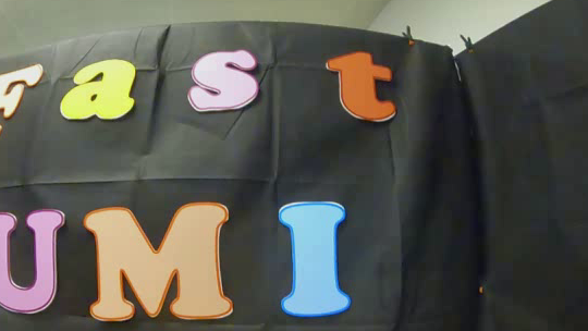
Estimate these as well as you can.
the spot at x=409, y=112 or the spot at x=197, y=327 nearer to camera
The spot at x=197, y=327 is closer to the camera.
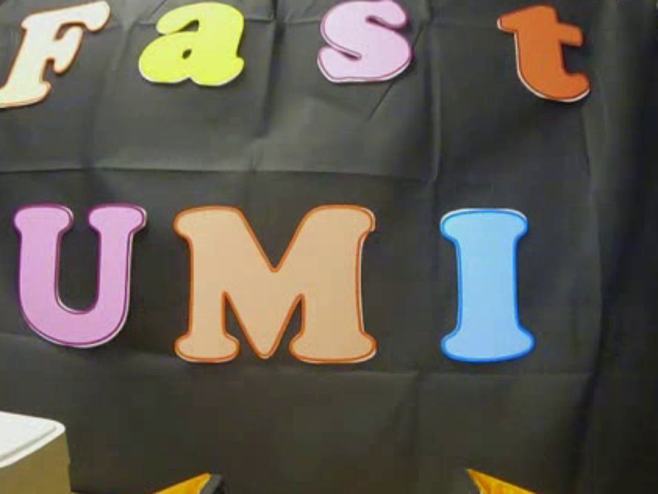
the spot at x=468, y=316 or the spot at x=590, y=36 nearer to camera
The spot at x=468, y=316 is closer to the camera.
